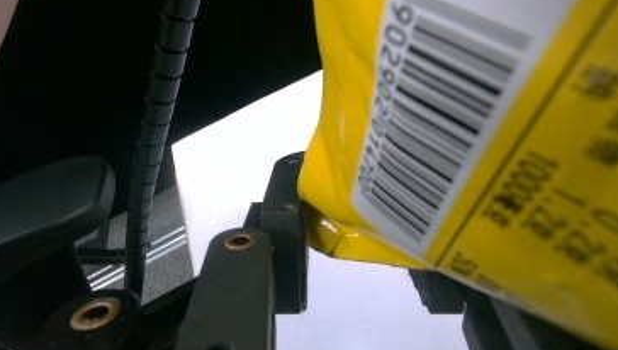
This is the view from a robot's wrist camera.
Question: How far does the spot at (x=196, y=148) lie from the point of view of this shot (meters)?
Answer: 0.363

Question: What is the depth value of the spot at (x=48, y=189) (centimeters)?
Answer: 26.2

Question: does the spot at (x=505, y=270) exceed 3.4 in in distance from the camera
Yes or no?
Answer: no

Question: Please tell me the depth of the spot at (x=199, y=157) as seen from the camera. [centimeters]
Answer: 35.1

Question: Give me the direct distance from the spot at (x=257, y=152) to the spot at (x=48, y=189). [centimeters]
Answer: 15.4

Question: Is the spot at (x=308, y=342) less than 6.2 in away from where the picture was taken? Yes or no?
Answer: no

